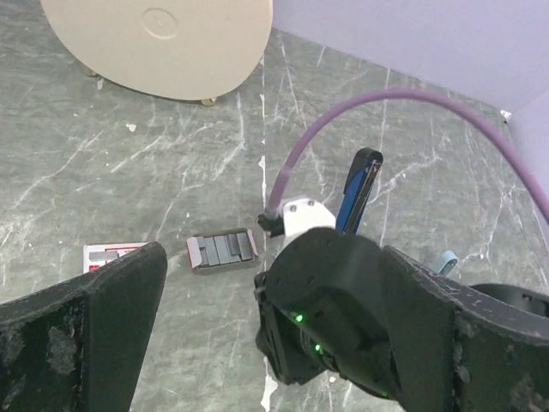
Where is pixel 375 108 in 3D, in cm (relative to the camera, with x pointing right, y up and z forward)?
(18.8, 18.0, 68.0)

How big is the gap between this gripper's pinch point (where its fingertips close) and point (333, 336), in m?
0.089

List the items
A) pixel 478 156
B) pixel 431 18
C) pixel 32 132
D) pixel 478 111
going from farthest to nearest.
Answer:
pixel 478 111, pixel 478 156, pixel 431 18, pixel 32 132

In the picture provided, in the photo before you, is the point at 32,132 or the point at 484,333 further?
the point at 32,132

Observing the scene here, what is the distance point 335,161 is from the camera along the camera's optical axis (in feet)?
1.930

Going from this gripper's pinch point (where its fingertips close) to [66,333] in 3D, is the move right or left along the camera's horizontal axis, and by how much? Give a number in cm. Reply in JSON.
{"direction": "left", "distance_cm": 4.5}

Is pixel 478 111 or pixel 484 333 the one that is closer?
pixel 484 333

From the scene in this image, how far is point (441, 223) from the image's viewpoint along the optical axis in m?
0.624

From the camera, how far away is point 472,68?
75.6 cm

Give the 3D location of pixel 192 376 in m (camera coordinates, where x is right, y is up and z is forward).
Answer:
(-0.085, -0.178, 0.386)

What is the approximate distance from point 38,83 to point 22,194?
14.7 centimetres

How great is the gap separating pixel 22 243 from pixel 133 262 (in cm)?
33.3

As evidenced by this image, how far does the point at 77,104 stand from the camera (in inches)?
18.13

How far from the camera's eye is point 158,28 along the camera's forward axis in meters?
0.395

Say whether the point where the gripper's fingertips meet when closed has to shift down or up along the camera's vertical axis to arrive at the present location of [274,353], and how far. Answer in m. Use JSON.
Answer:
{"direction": "down", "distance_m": 0.111}

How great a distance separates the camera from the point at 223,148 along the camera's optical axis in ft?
1.693

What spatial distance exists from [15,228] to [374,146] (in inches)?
20.58

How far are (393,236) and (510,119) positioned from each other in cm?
57.1

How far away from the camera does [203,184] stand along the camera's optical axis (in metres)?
0.482

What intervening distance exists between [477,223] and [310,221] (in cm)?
48.8

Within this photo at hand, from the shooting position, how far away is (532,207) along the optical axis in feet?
2.502

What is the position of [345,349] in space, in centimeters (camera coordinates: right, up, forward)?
(4.2, -8.4, 21.5)

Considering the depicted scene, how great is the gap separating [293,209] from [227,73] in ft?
0.737

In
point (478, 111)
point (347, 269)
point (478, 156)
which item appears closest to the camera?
point (347, 269)

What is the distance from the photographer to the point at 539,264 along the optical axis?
26.87 inches

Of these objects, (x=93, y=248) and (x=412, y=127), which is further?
(x=412, y=127)

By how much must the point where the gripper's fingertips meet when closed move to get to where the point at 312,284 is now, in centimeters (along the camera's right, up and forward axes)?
(2.2, -2.4, 5.0)
